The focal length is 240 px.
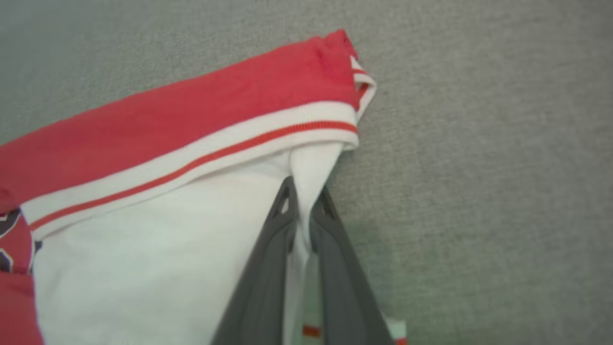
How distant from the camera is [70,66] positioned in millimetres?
171

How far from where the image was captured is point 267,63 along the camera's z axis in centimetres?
12.2

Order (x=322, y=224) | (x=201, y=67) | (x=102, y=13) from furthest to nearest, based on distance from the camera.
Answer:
(x=102, y=13), (x=201, y=67), (x=322, y=224)

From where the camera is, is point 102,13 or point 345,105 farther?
point 102,13

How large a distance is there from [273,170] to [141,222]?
0.072 meters

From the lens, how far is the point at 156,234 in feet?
0.364

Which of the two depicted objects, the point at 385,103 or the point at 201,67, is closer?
the point at 385,103

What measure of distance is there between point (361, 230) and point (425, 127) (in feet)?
0.172

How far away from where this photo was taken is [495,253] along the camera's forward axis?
0.085 metres

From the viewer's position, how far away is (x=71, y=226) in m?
0.124

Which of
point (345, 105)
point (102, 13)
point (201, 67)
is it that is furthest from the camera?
point (102, 13)

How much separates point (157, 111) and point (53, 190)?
0.079 metres

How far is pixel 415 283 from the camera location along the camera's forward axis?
88 millimetres

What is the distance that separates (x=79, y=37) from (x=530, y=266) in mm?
322

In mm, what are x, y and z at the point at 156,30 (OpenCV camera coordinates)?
(-103, -96, 158)

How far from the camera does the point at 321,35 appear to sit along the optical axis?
0.125 meters

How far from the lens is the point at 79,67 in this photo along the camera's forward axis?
0.167 m

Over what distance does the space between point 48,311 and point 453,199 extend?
20.2 centimetres

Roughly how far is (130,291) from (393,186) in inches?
5.04

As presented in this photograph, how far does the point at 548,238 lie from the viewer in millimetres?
82

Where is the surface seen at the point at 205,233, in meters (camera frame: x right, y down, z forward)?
(-0.046, 0.030, 0.107)

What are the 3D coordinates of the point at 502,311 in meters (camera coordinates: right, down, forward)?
(0.071, 0.051, 0.080)

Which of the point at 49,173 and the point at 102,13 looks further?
the point at 102,13
